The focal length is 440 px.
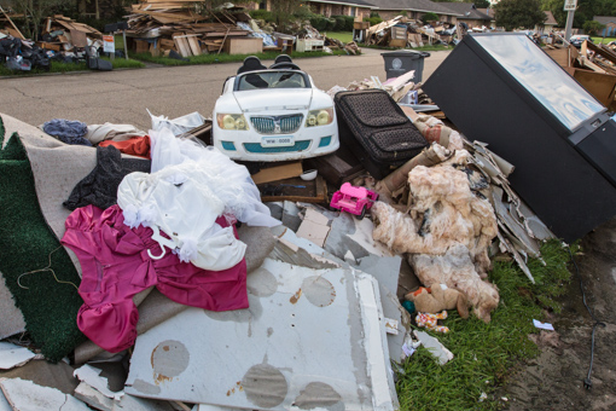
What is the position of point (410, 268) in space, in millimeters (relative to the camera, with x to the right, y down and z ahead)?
(785, 475, 3552)

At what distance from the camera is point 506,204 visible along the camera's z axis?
4.16 meters

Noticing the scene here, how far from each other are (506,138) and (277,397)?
3.35m

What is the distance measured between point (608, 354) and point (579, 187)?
4.95 feet

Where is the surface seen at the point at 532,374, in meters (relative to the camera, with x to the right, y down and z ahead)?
(1.36, 1.01, 2.88)

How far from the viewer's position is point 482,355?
9.58 feet

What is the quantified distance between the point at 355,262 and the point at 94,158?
212 centimetres

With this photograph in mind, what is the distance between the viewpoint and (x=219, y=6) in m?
18.5

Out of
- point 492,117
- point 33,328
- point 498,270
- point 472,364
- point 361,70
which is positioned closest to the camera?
point 33,328

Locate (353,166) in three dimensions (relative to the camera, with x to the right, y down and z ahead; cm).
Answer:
(43, -40, 432)

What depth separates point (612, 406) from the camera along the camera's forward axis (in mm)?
2651

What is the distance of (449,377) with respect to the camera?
2.73 metres

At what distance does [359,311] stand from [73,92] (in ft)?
29.3

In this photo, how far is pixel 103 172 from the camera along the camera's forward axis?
314 cm

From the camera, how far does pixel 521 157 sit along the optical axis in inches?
169

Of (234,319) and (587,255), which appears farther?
(587,255)

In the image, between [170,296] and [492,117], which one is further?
[492,117]

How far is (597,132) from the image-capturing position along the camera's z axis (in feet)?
13.0

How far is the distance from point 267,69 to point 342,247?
2799 millimetres

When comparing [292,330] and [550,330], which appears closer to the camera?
[292,330]

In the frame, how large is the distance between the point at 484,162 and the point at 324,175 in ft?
4.90

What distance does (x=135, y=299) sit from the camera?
8.10ft

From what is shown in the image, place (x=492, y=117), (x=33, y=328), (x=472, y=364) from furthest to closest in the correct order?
(x=492, y=117) → (x=472, y=364) → (x=33, y=328)
